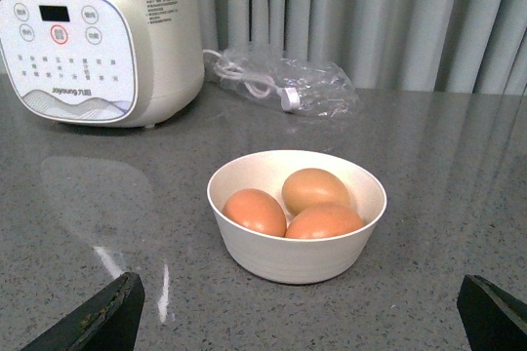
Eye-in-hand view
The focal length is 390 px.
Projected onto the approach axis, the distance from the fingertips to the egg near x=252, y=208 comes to 13.7 cm.
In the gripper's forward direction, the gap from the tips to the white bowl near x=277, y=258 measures 10.3 cm.
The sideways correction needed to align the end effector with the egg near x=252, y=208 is 1.5 cm left.
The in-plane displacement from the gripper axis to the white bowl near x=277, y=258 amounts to 0.1 cm right and 7.5 cm down.
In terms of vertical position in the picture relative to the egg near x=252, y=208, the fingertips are further down.
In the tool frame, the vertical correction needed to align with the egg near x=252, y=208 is 6.1 cm down.
